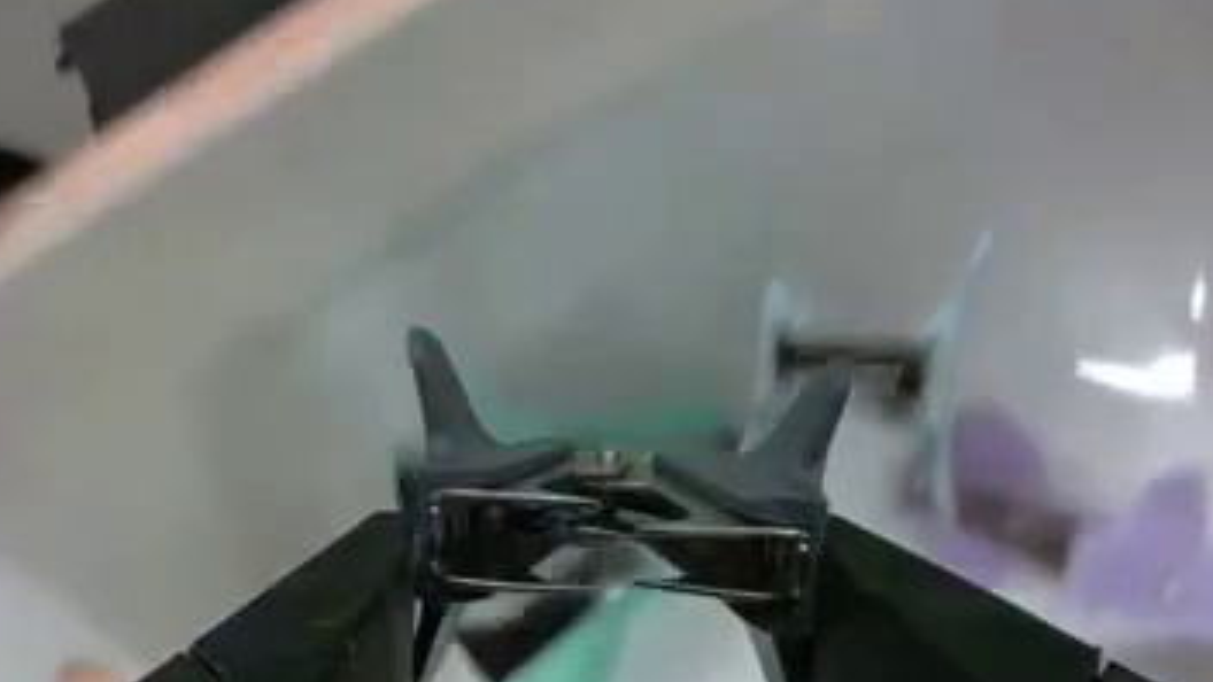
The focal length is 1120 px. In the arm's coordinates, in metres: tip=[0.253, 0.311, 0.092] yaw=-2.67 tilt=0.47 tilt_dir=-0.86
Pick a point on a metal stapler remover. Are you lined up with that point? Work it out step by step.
Metal stapler remover: pixel (597, 511)
Where the gripper would land: (607, 586)
Gap right in the image ~ 0.000 m
Gap up in the image ~ 0.007 m
Image right, in the arm's axes = (cos(yaw), sin(yaw)) = (cos(-2.67), sin(-2.67)) = (-0.891, -0.454)
Image up, in the arm's axes = (-sin(yaw), cos(yaw)) = (0.454, -0.891)
Move = gap right * image right + gap up * image up = 0.000 * (-0.891, -0.454) + 0.007 * (0.454, -0.891) = (0.003, -0.006) m
Target = tip + move = (0.253, 0.311) + (0.003, -0.006) = (0.256, 0.305) m
Distance to move = sqrt(0.003**2 + (-0.006)**2) = 0.007 m
Lined up (within 0.02 m)? 0.007 < 0.02, so yes
